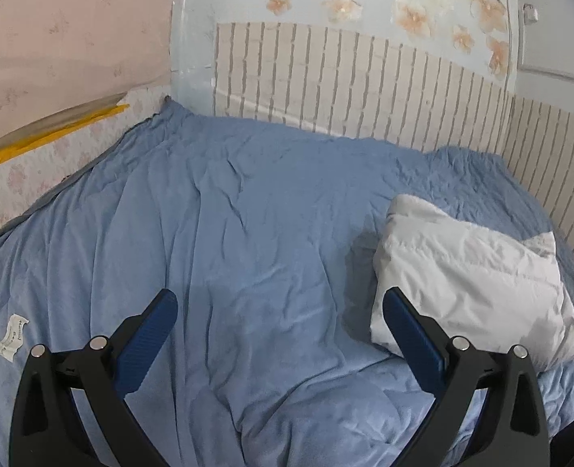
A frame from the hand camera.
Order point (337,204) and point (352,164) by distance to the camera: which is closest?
point (337,204)

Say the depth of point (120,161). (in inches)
26.4

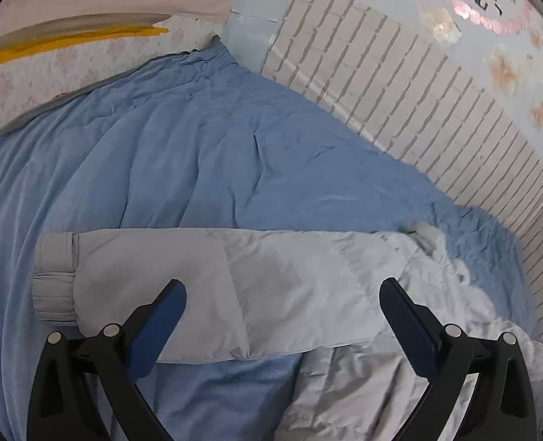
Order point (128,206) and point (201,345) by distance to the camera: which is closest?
point (201,345)

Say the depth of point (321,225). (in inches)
16.1

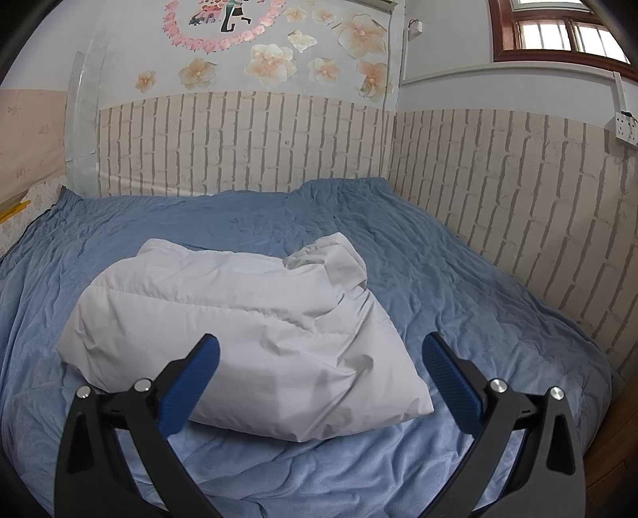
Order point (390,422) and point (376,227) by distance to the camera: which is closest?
point (390,422)

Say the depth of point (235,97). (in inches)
39.6

